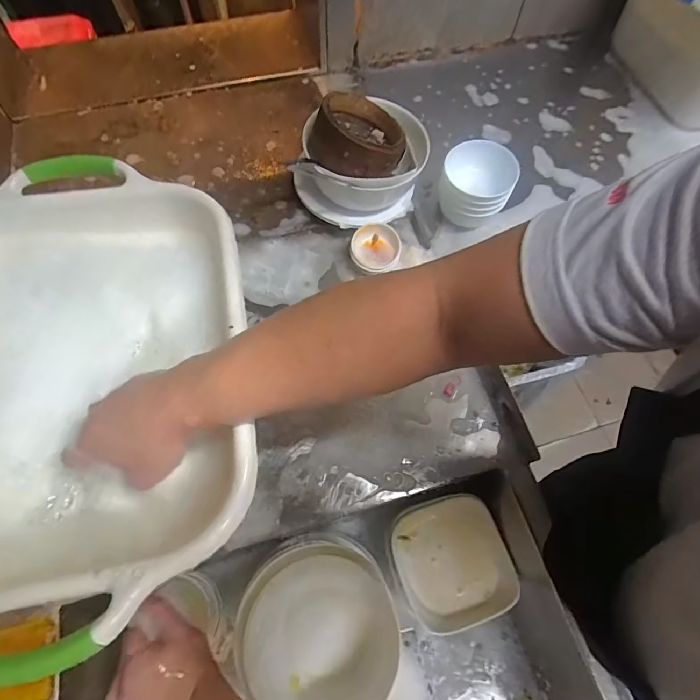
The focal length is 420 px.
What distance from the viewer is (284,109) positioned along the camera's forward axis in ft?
2.489

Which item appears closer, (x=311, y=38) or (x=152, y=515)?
(x=152, y=515)

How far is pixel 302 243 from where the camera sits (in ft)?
2.167

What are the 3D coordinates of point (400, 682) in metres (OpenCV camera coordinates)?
(0.073, 0.480, 0.605)

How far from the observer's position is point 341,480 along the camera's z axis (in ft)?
1.742

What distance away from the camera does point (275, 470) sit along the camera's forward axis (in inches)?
20.53

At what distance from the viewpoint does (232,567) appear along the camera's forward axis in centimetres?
64.0

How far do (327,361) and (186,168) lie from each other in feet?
1.819

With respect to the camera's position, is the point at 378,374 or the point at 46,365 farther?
the point at 46,365

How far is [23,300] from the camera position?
0.462m

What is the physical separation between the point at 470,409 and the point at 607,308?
0.339 metres

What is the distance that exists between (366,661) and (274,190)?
690 millimetres

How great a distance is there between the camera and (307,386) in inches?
12.94

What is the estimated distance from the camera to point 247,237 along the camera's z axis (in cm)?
65.9

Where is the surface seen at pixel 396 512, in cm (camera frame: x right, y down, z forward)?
(6.7, 23.4, 60.4)

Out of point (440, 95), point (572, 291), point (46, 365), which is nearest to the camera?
point (572, 291)

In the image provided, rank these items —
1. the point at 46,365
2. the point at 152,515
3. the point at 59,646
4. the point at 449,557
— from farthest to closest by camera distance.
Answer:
the point at 449,557 → the point at 46,365 → the point at 152,515 → the point at 59,646

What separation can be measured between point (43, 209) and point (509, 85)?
81.8cm

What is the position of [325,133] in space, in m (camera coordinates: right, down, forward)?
(-0.033, -0.288, 0.559)

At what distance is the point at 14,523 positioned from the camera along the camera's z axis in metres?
0.376

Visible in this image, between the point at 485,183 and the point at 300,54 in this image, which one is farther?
the point at 300,54

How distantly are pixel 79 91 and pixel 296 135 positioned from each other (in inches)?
16.46

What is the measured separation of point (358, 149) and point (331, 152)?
37 mm
